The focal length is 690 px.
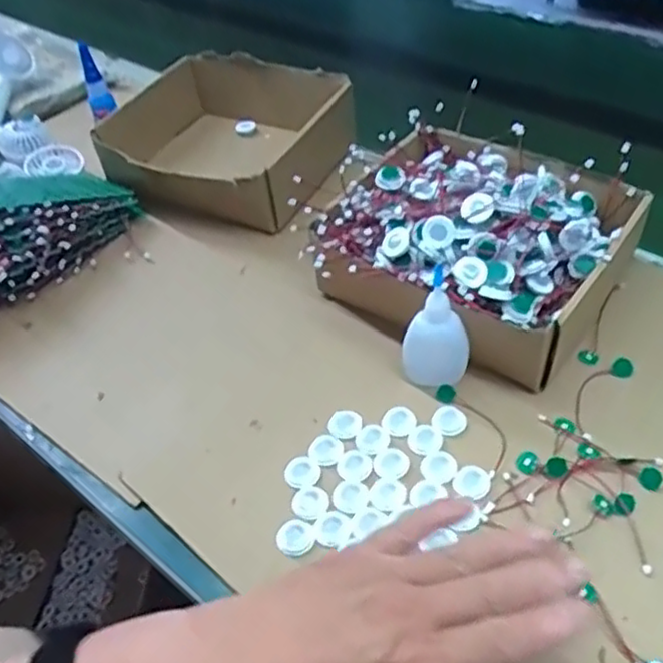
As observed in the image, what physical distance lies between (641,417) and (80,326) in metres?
0.447

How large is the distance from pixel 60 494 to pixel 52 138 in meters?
0.764

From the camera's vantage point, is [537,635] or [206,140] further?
[206,140]

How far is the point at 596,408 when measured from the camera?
19.03 inches

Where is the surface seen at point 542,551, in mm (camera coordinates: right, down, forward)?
(107, 112, 350)

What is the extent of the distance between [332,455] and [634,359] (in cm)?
23.7

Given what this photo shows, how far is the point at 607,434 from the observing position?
46.8 cm

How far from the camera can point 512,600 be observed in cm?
33.1

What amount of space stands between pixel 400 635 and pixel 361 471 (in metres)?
0.150

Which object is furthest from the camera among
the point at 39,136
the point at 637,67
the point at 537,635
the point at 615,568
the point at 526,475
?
the point at 637,67

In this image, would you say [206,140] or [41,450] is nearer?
[41,450]

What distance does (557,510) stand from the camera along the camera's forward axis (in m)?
0.423

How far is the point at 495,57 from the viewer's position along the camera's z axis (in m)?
1.037

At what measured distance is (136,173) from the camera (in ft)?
2.142

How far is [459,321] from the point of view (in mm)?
470

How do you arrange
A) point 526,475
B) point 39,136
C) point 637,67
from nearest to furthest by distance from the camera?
point 526,475 < point 39,136 < point 637,67

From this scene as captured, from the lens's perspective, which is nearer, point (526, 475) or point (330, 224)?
point (526, 475)

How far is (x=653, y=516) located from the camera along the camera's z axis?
0.420 metres

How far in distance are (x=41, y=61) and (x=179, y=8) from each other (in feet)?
1.917

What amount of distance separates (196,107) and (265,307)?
1.026ft

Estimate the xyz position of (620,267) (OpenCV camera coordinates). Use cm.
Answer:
(23.7, -5.2, 56.6)

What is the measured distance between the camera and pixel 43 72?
88.8cm

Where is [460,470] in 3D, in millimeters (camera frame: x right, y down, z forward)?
(85, 91, 454)
